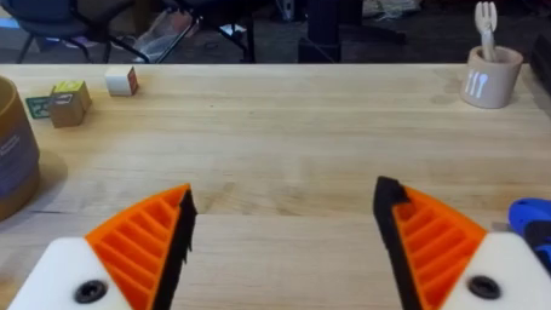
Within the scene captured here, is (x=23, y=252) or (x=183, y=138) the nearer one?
(x=23, y=252)

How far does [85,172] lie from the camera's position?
46.5cm

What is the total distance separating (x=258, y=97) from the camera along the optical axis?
578mm

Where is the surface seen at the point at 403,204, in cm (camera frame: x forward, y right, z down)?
(16.0, 4.6, 1.8)

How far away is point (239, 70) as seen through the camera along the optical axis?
640 mm

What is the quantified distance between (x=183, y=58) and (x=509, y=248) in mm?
2633

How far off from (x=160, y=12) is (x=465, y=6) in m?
2.092

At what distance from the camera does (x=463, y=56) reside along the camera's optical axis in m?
2.516

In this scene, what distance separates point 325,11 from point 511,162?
1.143m

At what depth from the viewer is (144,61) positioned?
8.172 feet

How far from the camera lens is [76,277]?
0.409ft

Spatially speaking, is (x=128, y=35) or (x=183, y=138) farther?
(x=128, y=35)

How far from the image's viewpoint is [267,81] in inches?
24.16

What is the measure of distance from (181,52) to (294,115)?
228.9 centimetres

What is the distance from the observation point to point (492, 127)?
0.514m

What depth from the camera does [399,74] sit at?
0.620 meters

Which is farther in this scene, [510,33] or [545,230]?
[510,33]

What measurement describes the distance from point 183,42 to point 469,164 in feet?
8.367

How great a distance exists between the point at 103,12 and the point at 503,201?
218.0 cm

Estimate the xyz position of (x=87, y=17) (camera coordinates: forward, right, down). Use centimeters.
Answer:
(209.4, -87.9, -64.5)

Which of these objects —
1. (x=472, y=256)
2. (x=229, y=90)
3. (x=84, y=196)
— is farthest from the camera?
(x=229, y=90)

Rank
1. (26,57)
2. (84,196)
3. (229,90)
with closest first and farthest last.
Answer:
(84,196) → (229,90) → (26,57)

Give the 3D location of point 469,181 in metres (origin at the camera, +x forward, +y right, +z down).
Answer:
(0.442, 0.193, 0.026)
